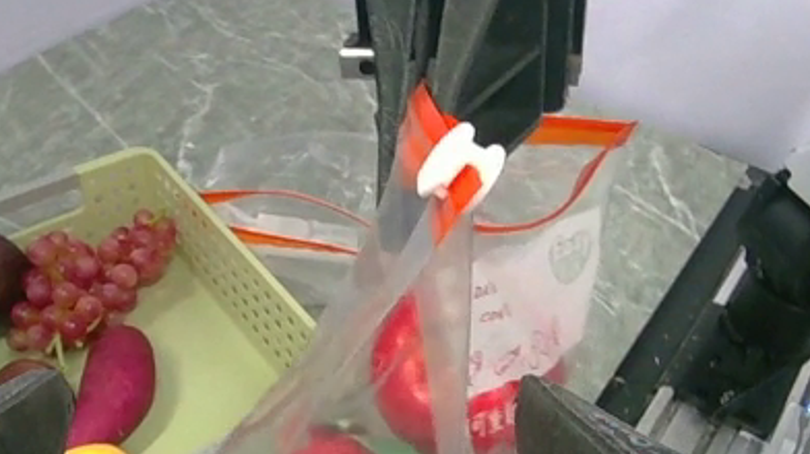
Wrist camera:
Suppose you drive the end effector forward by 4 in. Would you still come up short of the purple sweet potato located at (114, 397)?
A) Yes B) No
A)
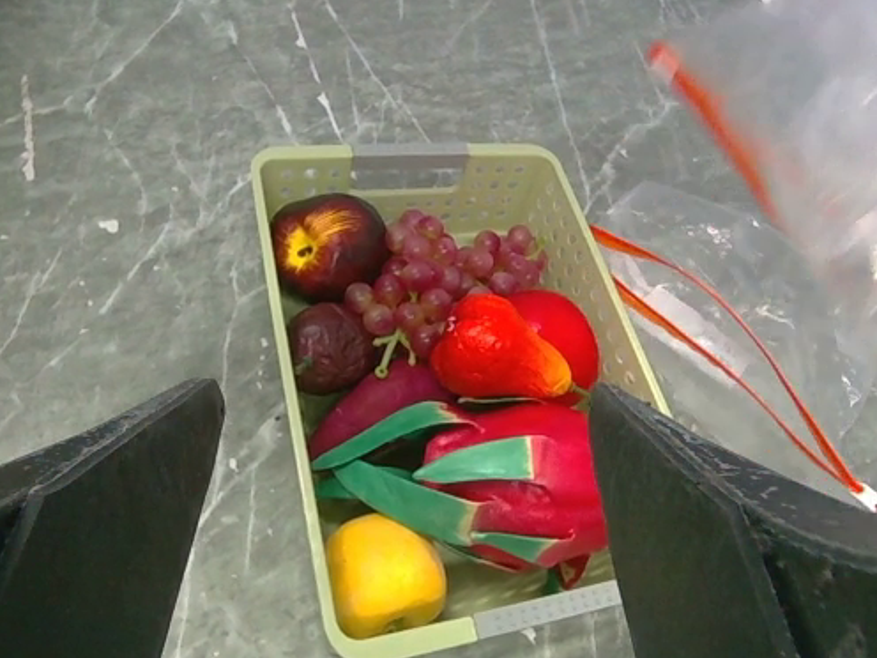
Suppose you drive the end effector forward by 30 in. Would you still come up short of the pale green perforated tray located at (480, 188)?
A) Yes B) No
B)
